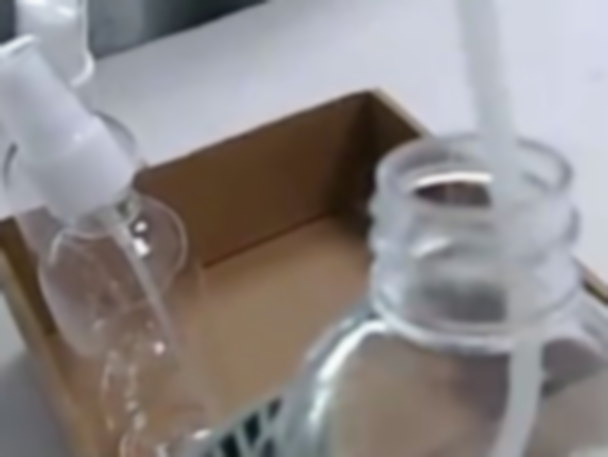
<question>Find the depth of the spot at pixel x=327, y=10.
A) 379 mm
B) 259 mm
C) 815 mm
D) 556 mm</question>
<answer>D</answer>
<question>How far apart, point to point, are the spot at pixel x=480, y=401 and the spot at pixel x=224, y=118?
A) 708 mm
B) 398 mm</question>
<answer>B</answer>
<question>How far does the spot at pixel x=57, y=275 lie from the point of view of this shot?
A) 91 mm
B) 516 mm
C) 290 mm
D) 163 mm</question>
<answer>C</answer>
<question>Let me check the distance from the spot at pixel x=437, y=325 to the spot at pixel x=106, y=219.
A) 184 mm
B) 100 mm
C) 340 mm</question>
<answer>A</answer>
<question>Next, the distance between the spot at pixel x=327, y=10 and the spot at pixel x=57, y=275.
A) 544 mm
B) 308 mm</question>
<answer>B</answer>
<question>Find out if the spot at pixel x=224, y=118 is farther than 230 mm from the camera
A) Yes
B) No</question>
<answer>A</answer>
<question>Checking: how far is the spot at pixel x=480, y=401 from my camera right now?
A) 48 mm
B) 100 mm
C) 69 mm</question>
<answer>B</answer>
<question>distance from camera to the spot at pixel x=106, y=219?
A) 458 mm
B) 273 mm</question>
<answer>B</answer>
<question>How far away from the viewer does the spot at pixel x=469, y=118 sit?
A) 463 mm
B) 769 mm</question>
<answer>A</answer>
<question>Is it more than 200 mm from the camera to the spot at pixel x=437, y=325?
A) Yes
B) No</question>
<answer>B</answer>
